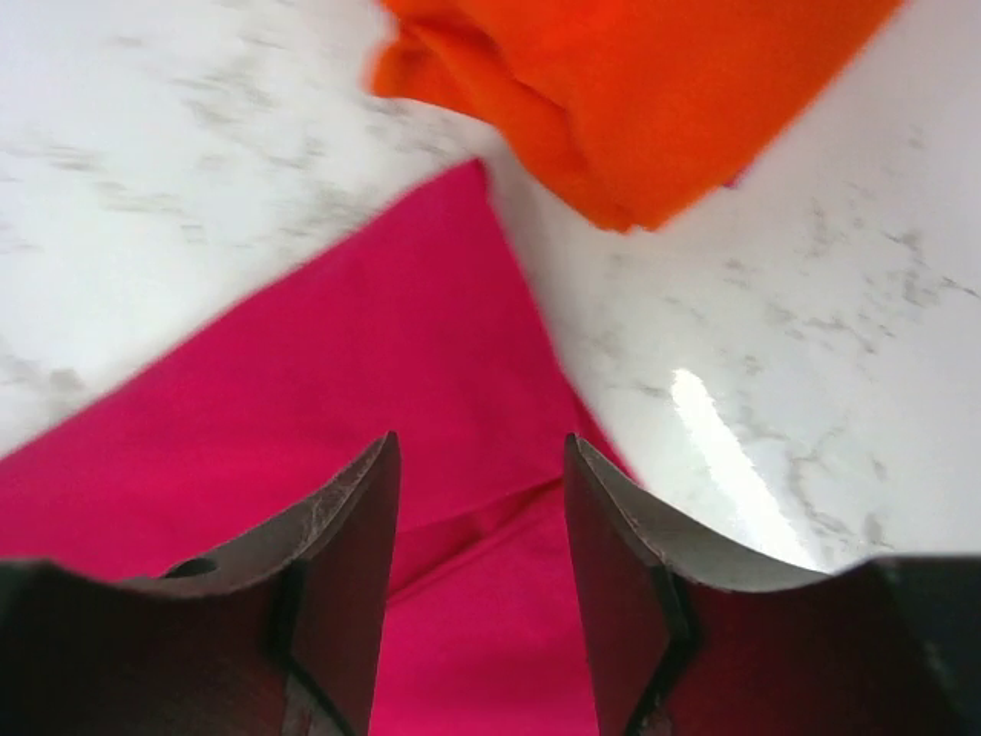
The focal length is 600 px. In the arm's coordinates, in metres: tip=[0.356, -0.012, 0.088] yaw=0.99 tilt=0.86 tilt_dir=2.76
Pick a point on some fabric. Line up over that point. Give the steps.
Fabric: pixel (635, 106)
Going straight down, the gripper lands at: (524, 422)
Error right in the image ≈ 0.038 m
Error up in the image ≈ 0.095 m
Image right, in the arm's axes = (cos(yaw), sin(yaw)) = (cos(0.99), sin(0.99)) = (0.549, 0.836)
Image up, in the arm's axes = (-sin(yaw), cos(yaw)) = (-0.836, 0.549)
Move = error right * image right + error up * image up = 0.038 * (0.549, 0.836) + 0.095 * (-0.836, 0.549) = (-0.059, 0.084) m
Target = tip + move = (0.356, -0.012) + (-0.059, 0.084) = (0.297, 0.072) m
Distance to move = sqrt((-0.059)^2 + 0.084^2) = 0.103 m
Lined up before moving (within 0.02 m)? 0.103 >= 0.02, so no
